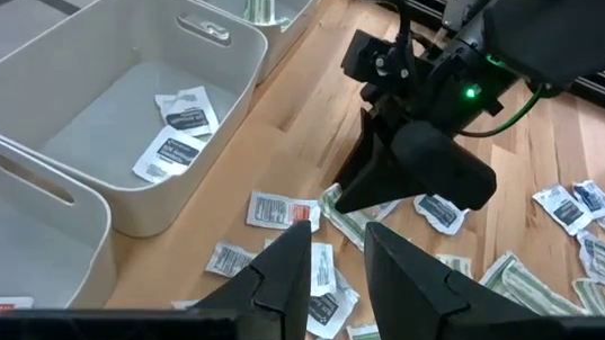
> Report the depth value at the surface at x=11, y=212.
25.9 cm
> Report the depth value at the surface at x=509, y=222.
37.2 cm
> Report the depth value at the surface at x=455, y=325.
5.5 cm
